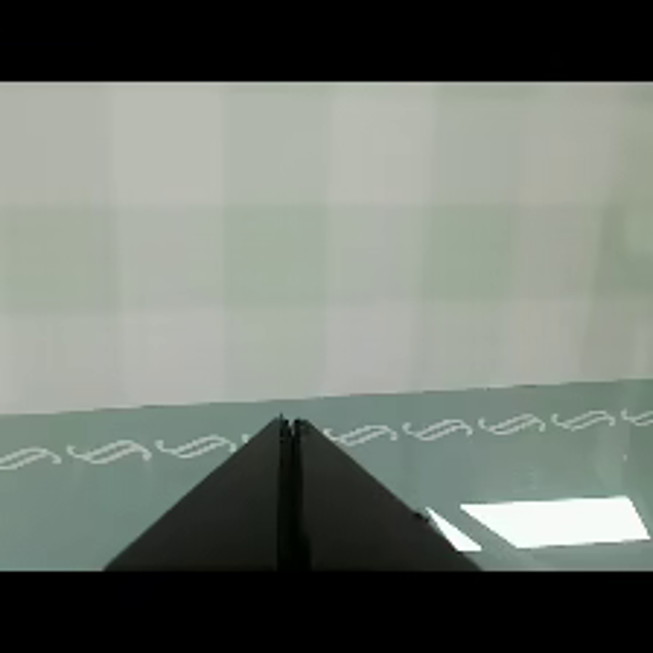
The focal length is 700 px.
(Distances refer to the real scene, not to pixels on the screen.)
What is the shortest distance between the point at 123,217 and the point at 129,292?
0.029 meters

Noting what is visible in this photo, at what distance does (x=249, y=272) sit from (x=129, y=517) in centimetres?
11.6

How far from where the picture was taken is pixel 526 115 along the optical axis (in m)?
0.277

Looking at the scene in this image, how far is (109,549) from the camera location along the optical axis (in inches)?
11.74

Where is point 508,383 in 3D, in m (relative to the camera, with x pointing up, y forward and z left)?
(-0.020, 0.311, -0.091)

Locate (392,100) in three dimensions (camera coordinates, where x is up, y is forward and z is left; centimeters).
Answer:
(9.0, 26.6, -3.3)

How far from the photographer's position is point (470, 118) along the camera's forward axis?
27.4cm

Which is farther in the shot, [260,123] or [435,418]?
[435,418]

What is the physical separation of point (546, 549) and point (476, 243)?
0.522 ft

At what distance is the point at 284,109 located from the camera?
260 millimetres

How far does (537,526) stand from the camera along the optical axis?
0.337 m

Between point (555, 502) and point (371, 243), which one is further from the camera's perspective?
point (555, 502)

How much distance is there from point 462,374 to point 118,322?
14.6 centimetres

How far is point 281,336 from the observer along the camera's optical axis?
0.935 feet

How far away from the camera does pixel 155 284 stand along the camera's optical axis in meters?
0.270

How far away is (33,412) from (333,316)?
0.410 ft

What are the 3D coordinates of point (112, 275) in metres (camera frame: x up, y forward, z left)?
(0.024, 0.266, 0.073)

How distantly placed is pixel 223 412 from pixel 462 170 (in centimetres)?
13.8

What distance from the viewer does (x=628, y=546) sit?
35.0 centimetres

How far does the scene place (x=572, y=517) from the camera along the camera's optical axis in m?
0.339
